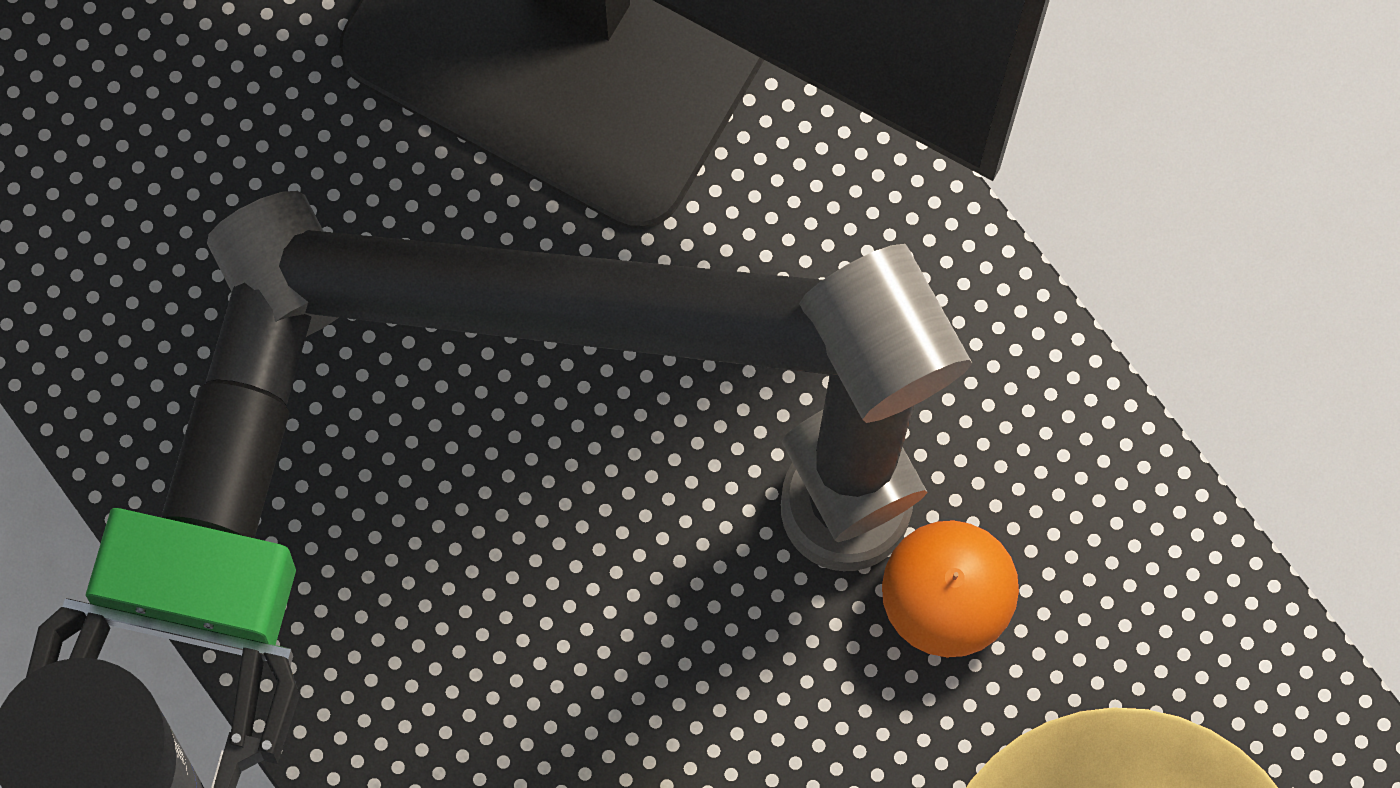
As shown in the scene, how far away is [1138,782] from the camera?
1.834m

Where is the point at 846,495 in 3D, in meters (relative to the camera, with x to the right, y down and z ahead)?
(0.076, 0.053, 1.739)

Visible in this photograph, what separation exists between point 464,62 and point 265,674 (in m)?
0.368

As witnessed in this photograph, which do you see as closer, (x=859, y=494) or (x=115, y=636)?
(x=859, y=494)

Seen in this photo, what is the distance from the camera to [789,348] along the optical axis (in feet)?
4.922

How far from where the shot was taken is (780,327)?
1.500 metres

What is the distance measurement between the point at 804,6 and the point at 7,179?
1.705 ft

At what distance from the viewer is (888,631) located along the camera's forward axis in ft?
6.101

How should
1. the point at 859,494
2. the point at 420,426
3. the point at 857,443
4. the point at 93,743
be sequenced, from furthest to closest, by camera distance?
the point at 420,426 → the point at 859,494 → the point at 857,443 → the point at 93,743

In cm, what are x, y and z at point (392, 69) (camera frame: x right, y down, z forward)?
(-17.6, -18.6, 192.4)

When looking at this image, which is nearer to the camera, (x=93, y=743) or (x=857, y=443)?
(x=93, y=743)

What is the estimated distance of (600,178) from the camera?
190.9 cm

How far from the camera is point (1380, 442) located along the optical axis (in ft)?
8.446

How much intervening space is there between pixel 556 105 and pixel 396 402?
7.64 inches

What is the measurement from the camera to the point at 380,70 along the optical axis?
1924 millimetres

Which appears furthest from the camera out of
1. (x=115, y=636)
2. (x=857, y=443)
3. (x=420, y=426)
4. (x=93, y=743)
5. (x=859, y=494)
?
(x=115, y=636)

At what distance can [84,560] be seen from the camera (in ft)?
8.379

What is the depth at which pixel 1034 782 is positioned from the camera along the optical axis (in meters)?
1.829

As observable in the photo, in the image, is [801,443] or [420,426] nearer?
[801,443]

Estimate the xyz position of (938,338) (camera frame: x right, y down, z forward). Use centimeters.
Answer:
(10.4, -2.4, 146.8)

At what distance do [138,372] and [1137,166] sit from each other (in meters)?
0.999

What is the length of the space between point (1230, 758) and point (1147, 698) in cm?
5.7

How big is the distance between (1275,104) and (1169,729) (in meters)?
0.925
